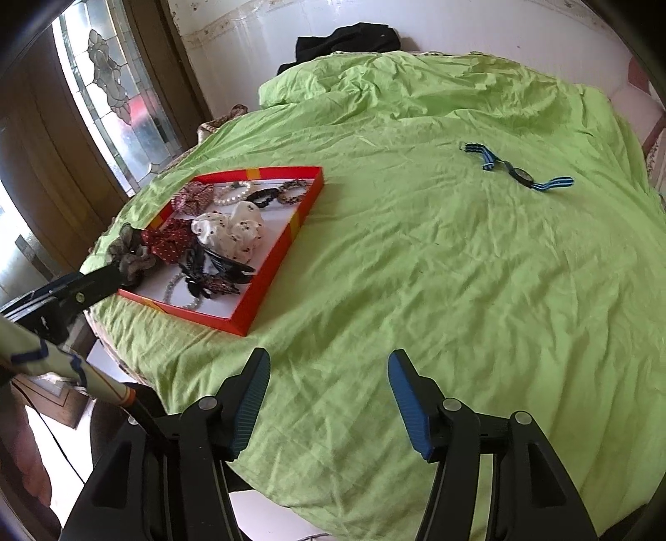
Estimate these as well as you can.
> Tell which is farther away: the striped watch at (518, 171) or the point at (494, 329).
the striped watch at (518, 171)
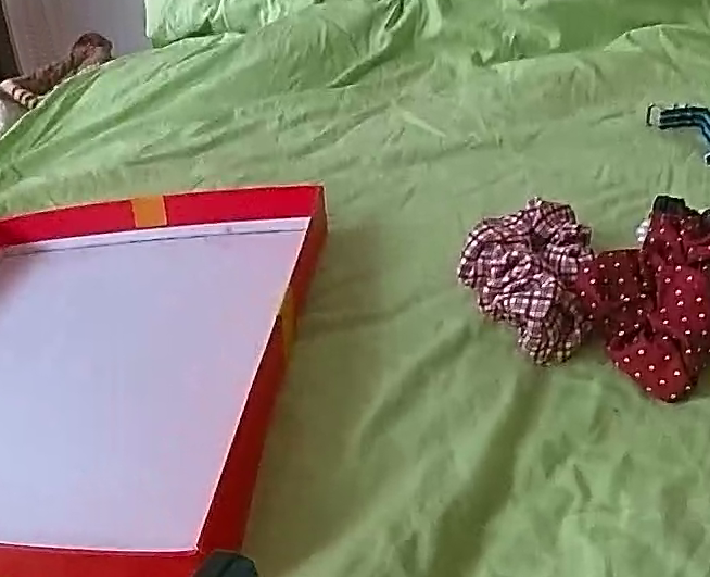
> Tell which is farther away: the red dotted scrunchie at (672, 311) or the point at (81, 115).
the point at (81, 115)
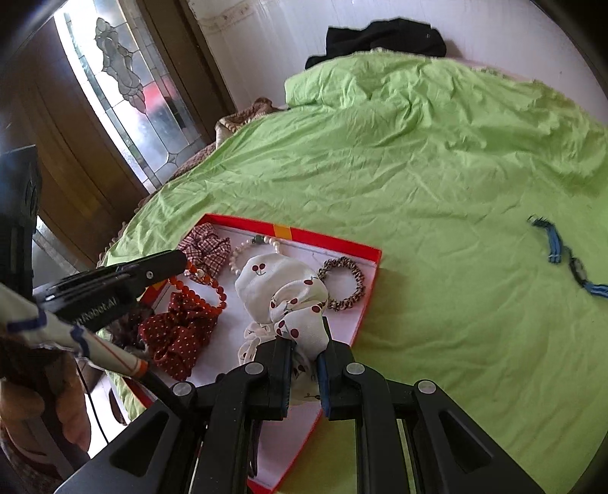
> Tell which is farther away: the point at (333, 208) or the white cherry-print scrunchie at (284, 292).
the point at (333, 208)
